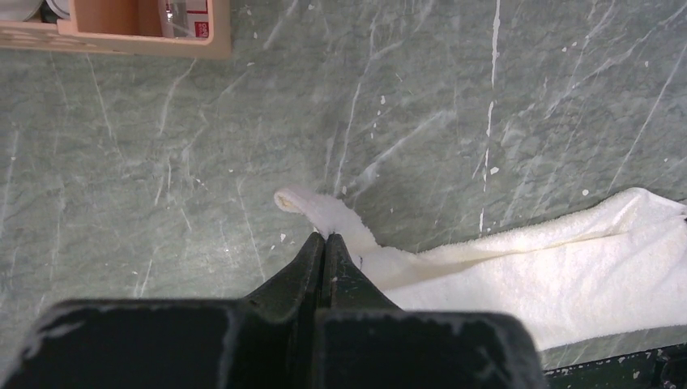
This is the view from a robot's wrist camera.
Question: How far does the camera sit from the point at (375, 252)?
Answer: About 0.324 meters from the camera.

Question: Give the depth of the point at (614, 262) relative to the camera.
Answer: Looks like 0.374 meters.

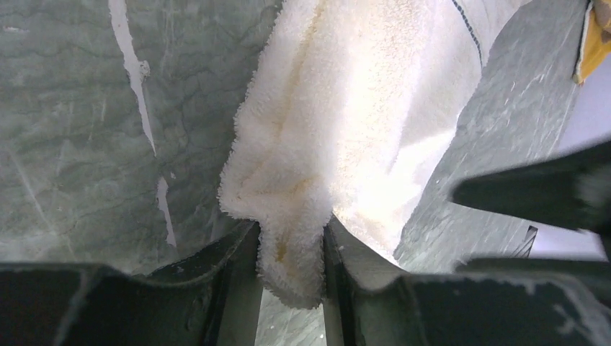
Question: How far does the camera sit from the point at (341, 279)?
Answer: About 0.085 meters from the camera.

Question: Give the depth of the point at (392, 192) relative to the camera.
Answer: Looks like 0.185 meters.

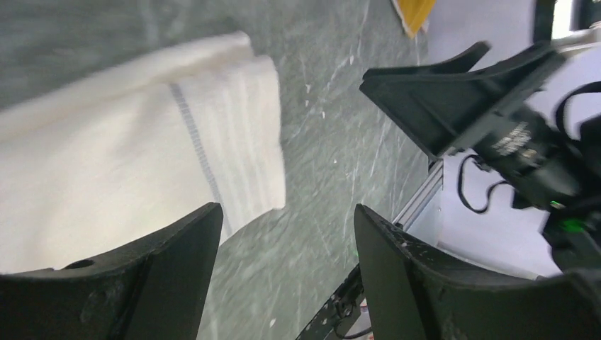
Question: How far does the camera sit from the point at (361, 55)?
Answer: About 0.363 meters from the camera.

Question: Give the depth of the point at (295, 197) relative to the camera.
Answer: Looks like 0.349 meters.

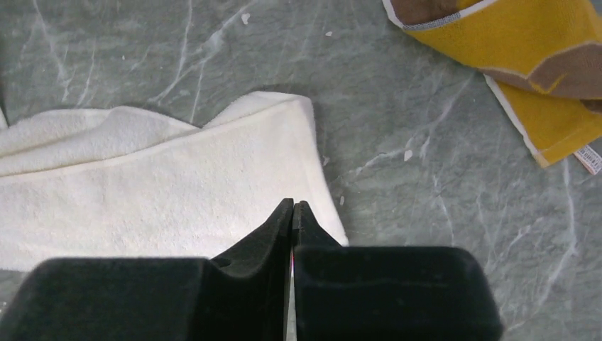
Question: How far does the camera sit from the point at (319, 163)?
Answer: About 0.287 meters from the camera.

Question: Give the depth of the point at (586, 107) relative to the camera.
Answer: Looks like 0.281 meters.

